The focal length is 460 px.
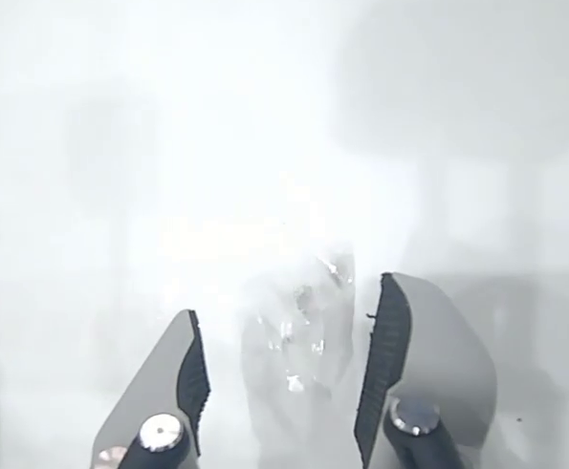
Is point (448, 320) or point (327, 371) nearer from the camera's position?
point (448, 320)

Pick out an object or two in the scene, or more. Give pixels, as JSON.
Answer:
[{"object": "crumpled clear scrap", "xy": [302, 331]}]

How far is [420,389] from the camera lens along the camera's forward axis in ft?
0.27

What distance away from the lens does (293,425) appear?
0.14 metres

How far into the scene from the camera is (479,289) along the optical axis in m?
0.12

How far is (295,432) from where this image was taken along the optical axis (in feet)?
0.46

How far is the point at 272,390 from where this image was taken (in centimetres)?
14.4

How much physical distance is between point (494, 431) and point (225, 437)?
0.286 feet

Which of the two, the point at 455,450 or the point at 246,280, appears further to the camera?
the point at 246,280

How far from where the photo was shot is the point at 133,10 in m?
0.17

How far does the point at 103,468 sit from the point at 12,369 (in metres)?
0.14

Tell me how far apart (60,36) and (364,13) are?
116 mm

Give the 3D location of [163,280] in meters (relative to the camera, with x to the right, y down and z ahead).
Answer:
(-0.044, 0.016, 0.162)

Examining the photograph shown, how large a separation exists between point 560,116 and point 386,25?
0.178ft

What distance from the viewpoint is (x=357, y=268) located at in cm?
13.8

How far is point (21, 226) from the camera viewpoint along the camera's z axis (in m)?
0.19

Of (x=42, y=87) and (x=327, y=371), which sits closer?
(x=327, y=371)

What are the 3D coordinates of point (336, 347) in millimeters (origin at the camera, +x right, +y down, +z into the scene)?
(15, 34, 138)
